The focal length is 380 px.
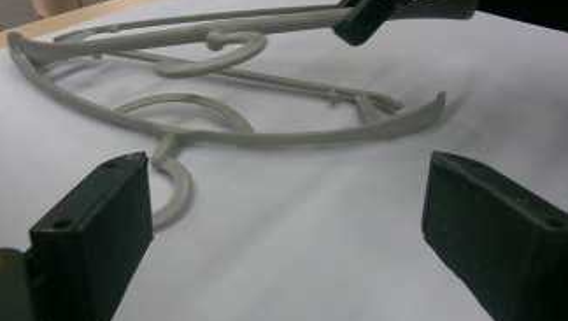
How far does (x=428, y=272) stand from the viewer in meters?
0.230

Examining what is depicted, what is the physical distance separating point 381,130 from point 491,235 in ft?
0.777

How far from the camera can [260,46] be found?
271 millimetres

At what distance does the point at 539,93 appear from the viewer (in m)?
0.384

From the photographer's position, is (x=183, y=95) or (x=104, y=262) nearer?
(x=104, y=262)

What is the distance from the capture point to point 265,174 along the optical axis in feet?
0.902

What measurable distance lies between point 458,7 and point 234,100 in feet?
0.611

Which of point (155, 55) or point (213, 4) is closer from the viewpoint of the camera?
point (155, 55)

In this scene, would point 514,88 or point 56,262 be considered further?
point 514,88

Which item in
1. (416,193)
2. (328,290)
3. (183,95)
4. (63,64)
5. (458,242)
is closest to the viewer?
(458,242)

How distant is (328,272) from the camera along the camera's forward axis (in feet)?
0.731

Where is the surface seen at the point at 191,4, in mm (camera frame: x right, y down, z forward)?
(-123, -208, 490)

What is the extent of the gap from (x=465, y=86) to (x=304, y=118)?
6.88 inches

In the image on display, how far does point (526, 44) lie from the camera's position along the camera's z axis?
0.463m

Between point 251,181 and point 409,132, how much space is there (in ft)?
0.466

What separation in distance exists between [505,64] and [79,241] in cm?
47.0

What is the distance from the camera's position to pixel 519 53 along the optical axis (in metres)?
0.446

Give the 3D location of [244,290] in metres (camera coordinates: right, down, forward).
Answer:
(-0.022, 0.071, 0.209)

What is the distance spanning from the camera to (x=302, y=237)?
23.9 cm

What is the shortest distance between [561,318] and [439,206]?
32mm

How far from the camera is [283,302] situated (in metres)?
0.207

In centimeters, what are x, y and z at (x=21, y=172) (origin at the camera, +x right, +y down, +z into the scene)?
(-18.5, 0.9, 25.4)

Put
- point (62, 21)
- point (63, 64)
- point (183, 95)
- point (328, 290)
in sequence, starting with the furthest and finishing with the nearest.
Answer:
point (62, 21), point (63, 64), point (183, 95), point (328, 290)
